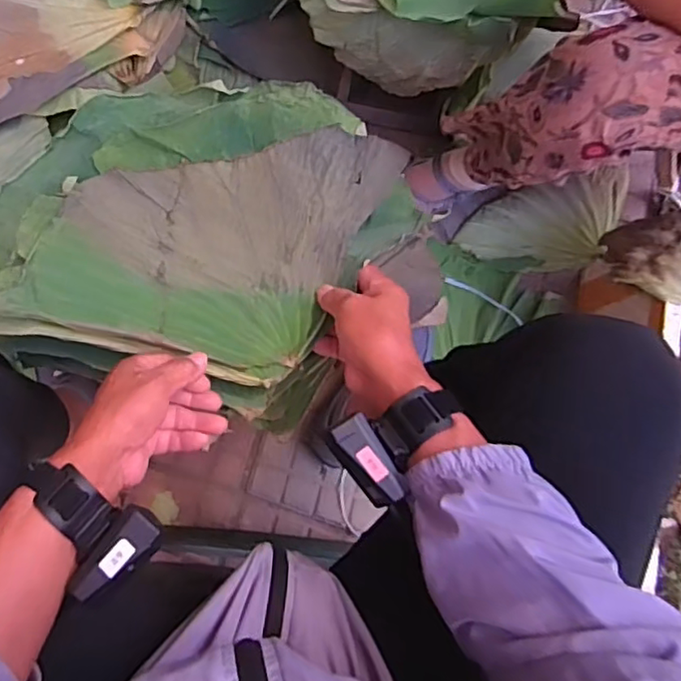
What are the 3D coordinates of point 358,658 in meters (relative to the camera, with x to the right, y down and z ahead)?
(0.003, 0.230, 0.499)

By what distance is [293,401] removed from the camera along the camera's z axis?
0.677 m

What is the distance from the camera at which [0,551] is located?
0.375 m

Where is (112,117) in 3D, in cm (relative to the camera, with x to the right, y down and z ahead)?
(-26.0, -25.6, 61.8)

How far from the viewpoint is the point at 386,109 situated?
3.585ft

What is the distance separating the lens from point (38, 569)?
38.6 cm

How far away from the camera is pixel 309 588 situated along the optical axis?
51.5 cm

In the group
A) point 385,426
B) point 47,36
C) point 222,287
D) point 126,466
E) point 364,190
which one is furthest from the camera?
point 47,36

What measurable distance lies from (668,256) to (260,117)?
1.859ft

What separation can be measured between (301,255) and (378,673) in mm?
365

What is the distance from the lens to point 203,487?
0.915 metres

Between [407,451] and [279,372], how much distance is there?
14.3 centimetres

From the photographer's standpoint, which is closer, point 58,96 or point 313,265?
point 313,265

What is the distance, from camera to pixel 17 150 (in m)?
0.779

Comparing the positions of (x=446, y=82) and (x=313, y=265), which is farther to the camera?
(x=446, y=82)

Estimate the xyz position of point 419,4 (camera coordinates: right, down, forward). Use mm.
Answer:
(90, -410, 716)

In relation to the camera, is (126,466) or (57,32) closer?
(126,466)

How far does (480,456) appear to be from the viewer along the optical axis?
48.0 cm

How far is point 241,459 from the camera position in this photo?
935 mm

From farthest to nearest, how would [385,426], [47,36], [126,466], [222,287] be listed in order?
[47,36]
[222,287]
[385,426]
[126,466]

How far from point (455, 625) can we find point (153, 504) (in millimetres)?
551

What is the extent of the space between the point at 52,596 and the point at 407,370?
309 millimetres
